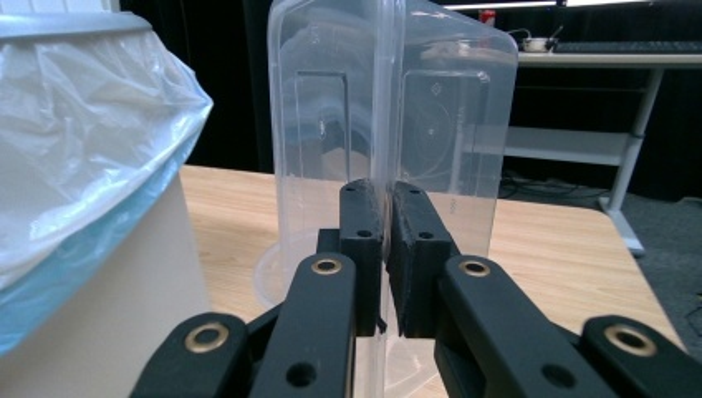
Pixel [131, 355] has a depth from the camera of 0.23 m.
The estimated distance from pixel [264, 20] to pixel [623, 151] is 1.64 m.
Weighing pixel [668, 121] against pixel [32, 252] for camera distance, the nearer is pixel [32, 252].
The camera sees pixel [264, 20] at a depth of 1.45 m.
